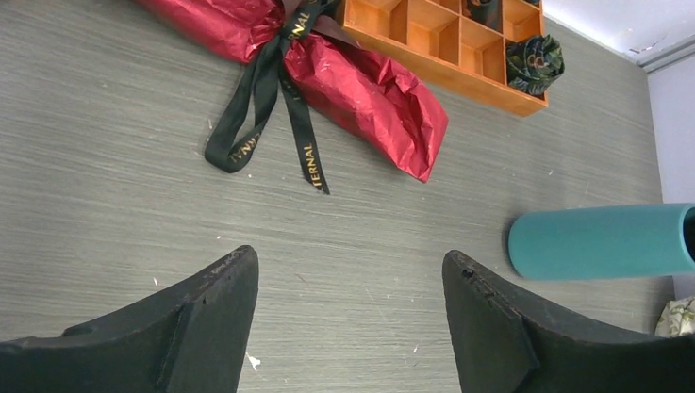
### What is the distance between the camera and point (390, 348)? Give it in cm. Just the number.
46.3

### Point (499, 107) or point (242, 344), farther from camera?
point (499, 107)

### What's the front-to-back distance from point (207, 40) to point (453, 391), relative to the camera? Give it in cm. Just the number.
8.0

